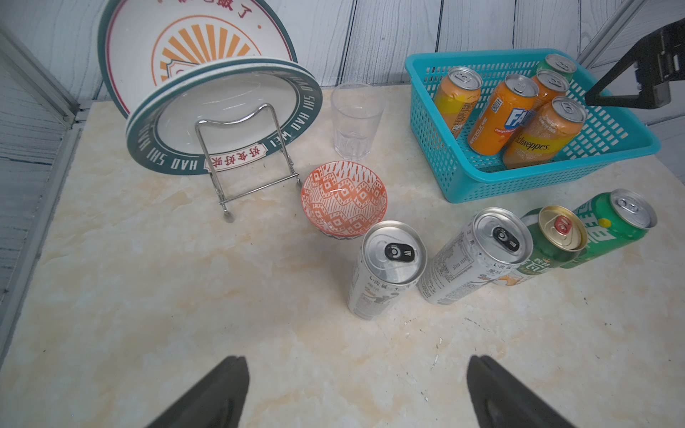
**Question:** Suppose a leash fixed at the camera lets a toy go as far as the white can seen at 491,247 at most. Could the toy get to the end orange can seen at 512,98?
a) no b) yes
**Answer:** a

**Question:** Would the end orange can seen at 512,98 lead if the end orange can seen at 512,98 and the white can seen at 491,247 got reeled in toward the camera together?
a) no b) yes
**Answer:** a

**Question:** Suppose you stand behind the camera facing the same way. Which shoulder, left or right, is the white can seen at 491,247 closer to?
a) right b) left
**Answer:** a

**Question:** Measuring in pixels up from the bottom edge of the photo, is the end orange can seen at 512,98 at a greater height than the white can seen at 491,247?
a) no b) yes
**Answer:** b

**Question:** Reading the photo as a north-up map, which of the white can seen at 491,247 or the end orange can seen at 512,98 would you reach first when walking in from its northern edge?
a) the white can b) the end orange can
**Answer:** b

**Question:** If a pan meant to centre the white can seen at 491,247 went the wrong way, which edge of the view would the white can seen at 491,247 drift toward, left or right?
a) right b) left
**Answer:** a

